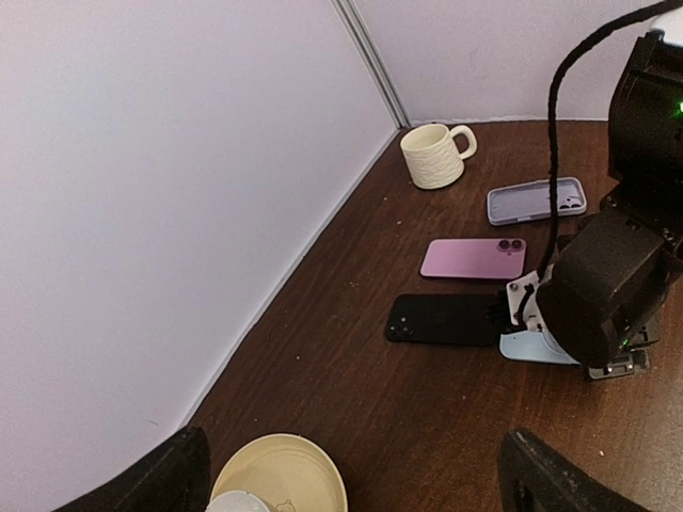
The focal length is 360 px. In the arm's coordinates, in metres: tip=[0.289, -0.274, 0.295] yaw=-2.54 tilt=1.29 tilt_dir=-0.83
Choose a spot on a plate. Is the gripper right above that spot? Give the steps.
Plate: pixel (285, 469)
Where the gripper would land: below the picture
Offset right in the picture ≈ -0.225 m
Offset up in the picture ≈ 0.083 m
Picture right, in the arm's axes = (cos(yaw), sin(yaw)) = (cos(-2.54), sin(-2.54)) = (-0.824, -0.566)
Picture up, in the arm's axes = (-sin(yaw), cos(yaw)) = (0.566, -0.824)
Move = offset right × picture right + offset up × picture up = -0.225 × (-0.824, -0.566) + 0.083 × (0.566, -0.824) = (0.232, 0.059) m
Goal = tip + move = (0.289, -0.274) + (0.232, 0.059) = (0.521, -0.215) m
Distance to move = √(0.232² + 0.059²) = 0.239 m
Lined up (within 0.02 m)? 0.239 ≥ 0.02, so no
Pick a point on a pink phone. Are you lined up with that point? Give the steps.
Pink phone: pixel (471, 258)
Where the gripper would land: below the picture
Offset right in the picture ≈ 0.049 m
Offset up in the picture ≈ 0.326 m
Picture right, in the arm's axes = (cos(yaw), sin(yaw)) = (cos(-2.54), sin(-2.54)) = (-0.824, -0.566)
Picture up, in the arm's axes = (-sin(yaw), cos(yaw)) = (0.566, -0.824)
Move = offset right × picture right + offset up × picture up = 0.049 × (-0.824, -0.566) + 0.326 × (0.566, -0.824) = (0.144, -0.296) m
Goal = tip + move = (0.289, -0.274) + (0.144, -0.296) = (0.433, -0.570) m
Distance to move = √(0.144² + (-0.296)²) = 0.329 m
Lined up (within 0.02 m)? 0.329 ≥ 0.02, so no
